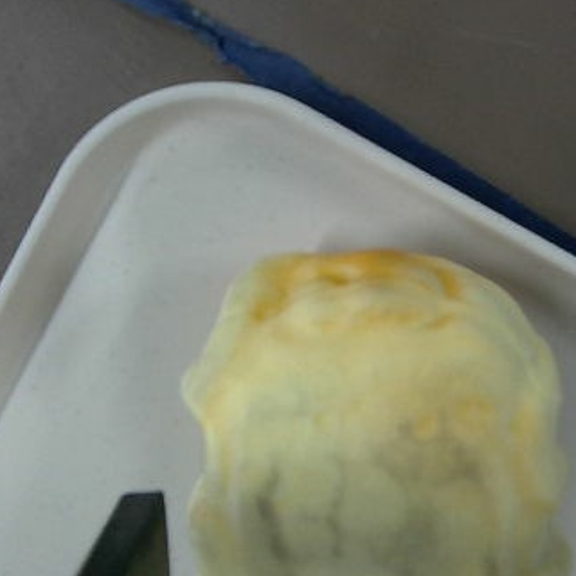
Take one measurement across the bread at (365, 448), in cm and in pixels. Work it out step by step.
Actual span ≈ 6.1 cm
Edge pixels: (205, 457), (554, 438)
Span in the image = sqrt((554 - 205)^2 + (457 - 438)^2) = 350 px
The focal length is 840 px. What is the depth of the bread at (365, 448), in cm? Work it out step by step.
Depth = focal length * actual span / span in the image = 840 * 6.1 / 350 = 14.6 cm
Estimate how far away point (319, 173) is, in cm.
17.4
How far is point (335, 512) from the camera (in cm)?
14.0
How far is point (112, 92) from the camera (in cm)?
17.2
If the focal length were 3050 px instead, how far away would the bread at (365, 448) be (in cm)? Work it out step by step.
Depth = focal length * actual span / span in the image = 3050 * 6.1 / 350 = 53.2 cm
